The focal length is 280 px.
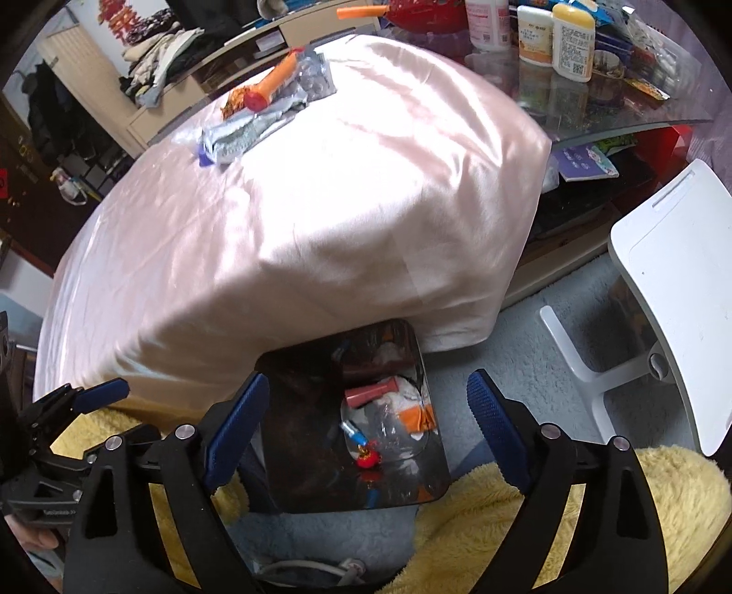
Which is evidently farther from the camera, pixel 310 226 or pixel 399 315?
pixel 399 315

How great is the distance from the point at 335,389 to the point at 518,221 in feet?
1.336

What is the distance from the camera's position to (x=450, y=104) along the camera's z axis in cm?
17.8

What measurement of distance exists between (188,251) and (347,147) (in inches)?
6.11

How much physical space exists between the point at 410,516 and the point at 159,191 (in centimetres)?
65.4

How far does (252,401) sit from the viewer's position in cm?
9.3

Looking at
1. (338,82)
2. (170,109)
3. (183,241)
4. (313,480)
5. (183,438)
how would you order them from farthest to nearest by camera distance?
1. (170,109)
2. (313,480)
3. (338,82)
4. (183,241)
5. (183,438)

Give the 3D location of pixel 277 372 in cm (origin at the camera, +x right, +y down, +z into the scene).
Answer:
(-10.9, 9.0, 33.5)

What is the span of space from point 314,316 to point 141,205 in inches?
12.86

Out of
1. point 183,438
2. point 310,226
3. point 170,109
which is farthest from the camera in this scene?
point 170,109

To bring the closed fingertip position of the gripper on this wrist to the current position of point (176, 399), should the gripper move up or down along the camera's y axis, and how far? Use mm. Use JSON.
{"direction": "down", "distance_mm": 88}

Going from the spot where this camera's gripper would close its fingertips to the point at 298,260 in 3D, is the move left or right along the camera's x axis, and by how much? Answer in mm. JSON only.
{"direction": "left", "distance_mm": 43}

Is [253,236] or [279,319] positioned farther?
[279,319]

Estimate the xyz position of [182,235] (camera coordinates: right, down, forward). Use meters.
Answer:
(-0.168, -0.061, 0.215)

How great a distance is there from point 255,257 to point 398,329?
180mm

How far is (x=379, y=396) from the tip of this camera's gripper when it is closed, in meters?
0.373

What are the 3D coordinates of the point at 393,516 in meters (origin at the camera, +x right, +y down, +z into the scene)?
(0.051, 0.388, 0.397)

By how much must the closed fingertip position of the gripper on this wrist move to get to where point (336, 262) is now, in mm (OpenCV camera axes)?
(-20, -62, 55)

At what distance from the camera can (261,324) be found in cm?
22.3

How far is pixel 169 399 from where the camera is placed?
10.78 inches

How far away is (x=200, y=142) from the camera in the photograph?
0.268 metres

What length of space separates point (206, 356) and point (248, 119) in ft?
0.805

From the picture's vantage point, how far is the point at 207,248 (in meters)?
0.193

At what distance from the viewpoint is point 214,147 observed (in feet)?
0.746

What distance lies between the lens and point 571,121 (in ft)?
0.986

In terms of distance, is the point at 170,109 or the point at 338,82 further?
the point at 170,109

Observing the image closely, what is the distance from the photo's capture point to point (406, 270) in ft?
0.695
